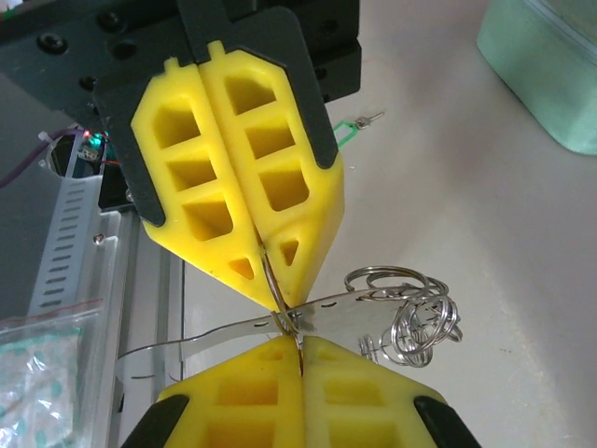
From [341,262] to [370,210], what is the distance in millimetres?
58

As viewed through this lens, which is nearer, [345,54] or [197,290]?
[345,54]

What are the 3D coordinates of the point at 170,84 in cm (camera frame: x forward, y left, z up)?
(8.7, 3.0, 3.3)

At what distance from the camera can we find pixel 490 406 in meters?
0.235

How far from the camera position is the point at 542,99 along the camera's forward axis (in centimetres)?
34.7

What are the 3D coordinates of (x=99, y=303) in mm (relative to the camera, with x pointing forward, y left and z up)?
(298, 161, -65)

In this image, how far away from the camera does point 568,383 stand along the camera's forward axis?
0.781 feet

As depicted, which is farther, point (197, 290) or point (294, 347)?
point (197, 290)

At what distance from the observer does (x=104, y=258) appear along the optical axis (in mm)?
322

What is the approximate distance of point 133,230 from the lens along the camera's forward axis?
339 millimetres

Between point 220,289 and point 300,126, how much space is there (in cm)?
23.3

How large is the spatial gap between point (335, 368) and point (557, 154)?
36.9cm

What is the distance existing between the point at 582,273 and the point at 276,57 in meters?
0.304

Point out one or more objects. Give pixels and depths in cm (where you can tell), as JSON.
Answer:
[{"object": "slotted metal strip", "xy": [373, 303]}, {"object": "keyring", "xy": [284, 309]}, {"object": "small green-headed key", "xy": [354, 127], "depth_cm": 38.4}]

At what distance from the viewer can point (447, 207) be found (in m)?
0.321

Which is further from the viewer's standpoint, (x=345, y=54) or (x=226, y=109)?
(x=345, y=54)

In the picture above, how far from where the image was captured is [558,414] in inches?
9.03

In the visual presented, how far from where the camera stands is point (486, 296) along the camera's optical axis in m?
0.274
